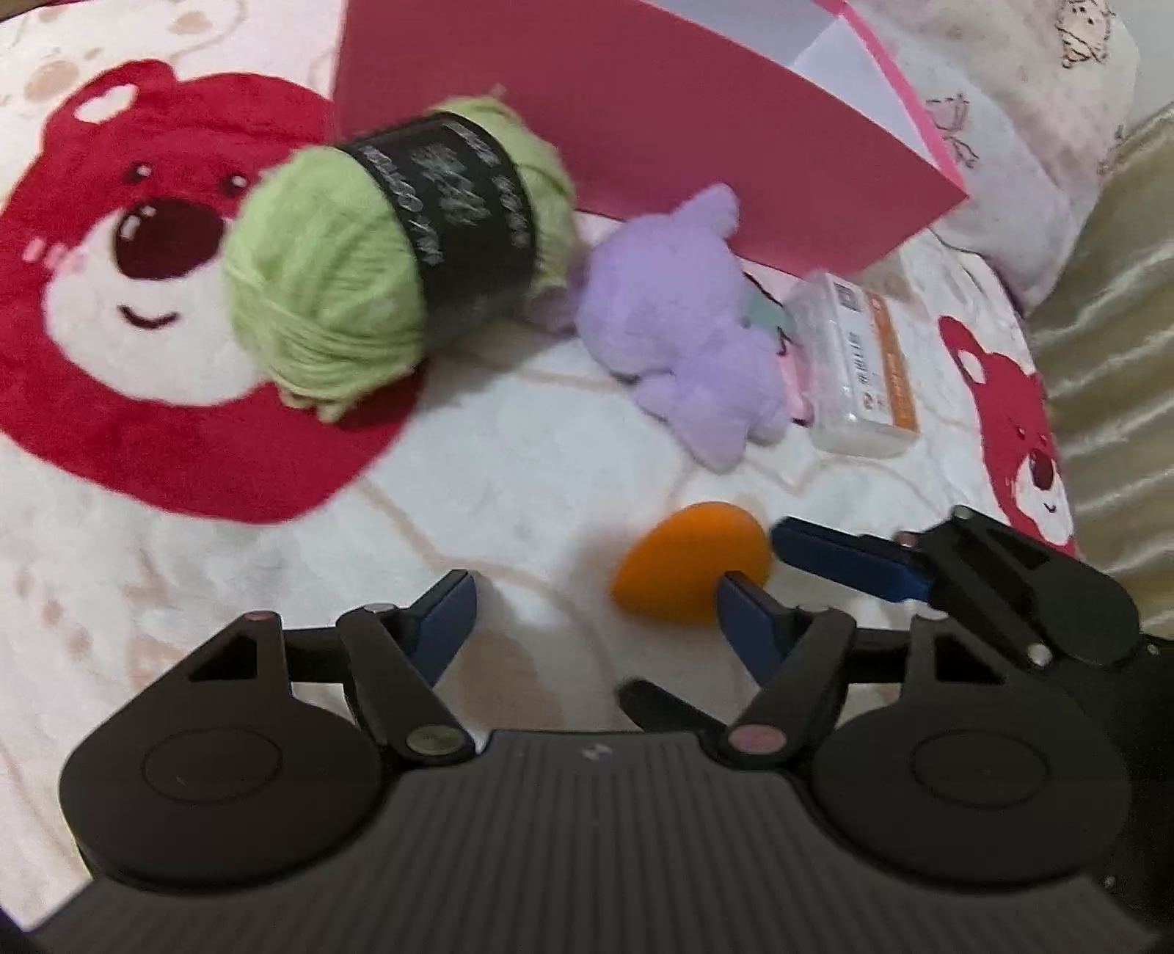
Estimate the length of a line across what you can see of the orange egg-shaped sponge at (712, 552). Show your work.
Real span ≈ 4.9 cm
Edge pixels: (634, 612), (755, 520)
Span in the image = √((755 − 634)² + (612 − 520)²) = 152 px
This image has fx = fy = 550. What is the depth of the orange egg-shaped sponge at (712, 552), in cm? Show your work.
Distance = focal length × real span ÷ span in the image = 550 × 4.9 ÷ 152 = 17.7 cm
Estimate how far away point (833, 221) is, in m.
0.231
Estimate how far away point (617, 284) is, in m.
0.187
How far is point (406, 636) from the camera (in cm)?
9.8
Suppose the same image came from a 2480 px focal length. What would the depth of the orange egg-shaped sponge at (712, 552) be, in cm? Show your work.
Distance = focal length × real span ÷ span in the image = 2480 × 4.9 ÷ 152 = 79.9 cm
